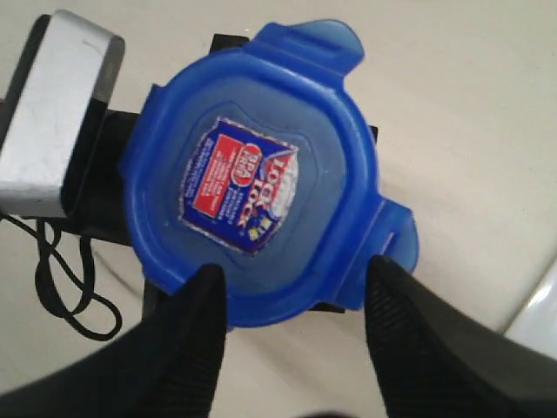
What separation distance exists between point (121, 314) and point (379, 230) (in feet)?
0.913

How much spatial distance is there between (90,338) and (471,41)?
1.182ft

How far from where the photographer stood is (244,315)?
5.12 inches

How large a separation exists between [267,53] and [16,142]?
0.088 m

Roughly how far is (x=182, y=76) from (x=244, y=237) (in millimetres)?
60

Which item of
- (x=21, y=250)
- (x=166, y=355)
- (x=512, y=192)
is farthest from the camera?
(x=21, y=250)

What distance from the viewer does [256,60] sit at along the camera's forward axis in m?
0.140

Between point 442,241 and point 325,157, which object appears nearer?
point 325,157

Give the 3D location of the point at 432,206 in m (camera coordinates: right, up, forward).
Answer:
(0.102, -0.010, 0.283)

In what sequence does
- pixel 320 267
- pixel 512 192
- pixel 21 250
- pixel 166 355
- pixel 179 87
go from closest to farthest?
pixel 166 355 < pixel 320 267 < pixel 179 87 < pixel 512 192 < pixel 21 250

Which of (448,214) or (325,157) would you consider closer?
(325,157)

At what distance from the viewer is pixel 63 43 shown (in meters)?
0.150

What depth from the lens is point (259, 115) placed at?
139 millimetres

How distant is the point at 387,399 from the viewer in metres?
0.099

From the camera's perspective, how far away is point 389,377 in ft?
0.315

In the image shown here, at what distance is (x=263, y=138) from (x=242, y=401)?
23.4cm

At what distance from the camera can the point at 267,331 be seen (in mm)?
304

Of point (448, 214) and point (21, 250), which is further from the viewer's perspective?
point (21, 250)

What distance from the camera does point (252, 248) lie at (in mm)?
133

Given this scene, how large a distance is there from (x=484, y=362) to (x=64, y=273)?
1.210 ft

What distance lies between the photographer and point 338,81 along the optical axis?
0.134 metres

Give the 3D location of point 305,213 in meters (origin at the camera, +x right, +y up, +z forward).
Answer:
(0.008, -0.007, 0.129)

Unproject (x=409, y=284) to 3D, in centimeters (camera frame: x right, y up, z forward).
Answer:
(3.0, -2.1, 9.7)
